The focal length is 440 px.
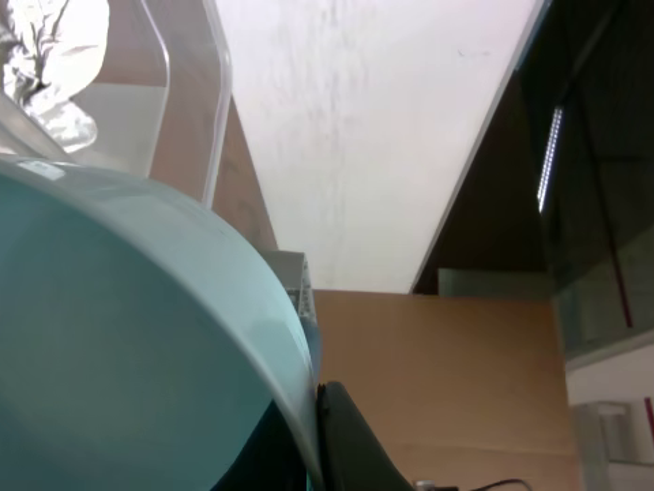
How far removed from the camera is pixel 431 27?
507 mm

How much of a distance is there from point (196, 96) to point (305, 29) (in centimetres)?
31.8

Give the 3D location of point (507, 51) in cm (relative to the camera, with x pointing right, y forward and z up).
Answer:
(21.6, 53.9, 23.3)

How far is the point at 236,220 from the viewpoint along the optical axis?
25.56 inches

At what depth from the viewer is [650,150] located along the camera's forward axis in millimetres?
1133

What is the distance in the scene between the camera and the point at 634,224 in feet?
3.978

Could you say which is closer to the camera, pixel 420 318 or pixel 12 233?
pixel 12 233

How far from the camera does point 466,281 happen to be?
1464mm

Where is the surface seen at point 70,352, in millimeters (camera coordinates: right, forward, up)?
(-74, 123, -31)

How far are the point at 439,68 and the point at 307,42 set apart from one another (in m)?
0.169

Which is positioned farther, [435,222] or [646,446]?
[646,446]

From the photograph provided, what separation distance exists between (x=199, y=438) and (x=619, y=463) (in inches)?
72.60

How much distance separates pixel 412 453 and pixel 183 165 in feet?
3.664

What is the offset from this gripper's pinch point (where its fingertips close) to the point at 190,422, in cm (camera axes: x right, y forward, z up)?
(-3.6, 3.5, -1.9)

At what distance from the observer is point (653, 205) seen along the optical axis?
115.2cm

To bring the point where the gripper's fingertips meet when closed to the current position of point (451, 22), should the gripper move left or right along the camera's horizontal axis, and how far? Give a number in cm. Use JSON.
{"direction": "right", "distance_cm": 14.5}

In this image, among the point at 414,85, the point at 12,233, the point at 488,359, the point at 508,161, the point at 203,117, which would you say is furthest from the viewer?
the point at 488,359

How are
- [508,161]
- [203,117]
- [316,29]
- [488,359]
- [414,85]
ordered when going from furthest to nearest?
[488,359]
[508,161]
[414,85]
[316,29]
[203,117]

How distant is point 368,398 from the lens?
1203 mm

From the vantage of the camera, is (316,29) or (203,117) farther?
(316,29)

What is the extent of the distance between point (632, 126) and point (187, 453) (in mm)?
1382

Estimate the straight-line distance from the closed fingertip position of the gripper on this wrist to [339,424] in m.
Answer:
0.025

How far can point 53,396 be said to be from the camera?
12.4cm

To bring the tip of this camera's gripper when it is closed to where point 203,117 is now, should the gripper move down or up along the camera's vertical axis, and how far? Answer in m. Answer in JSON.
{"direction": "up", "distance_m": 0.103}

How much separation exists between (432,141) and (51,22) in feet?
2.003

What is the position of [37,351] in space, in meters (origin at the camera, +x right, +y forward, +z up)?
(-0.082, 0.121, -0.030)

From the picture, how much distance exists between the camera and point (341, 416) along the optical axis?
0.242 feet
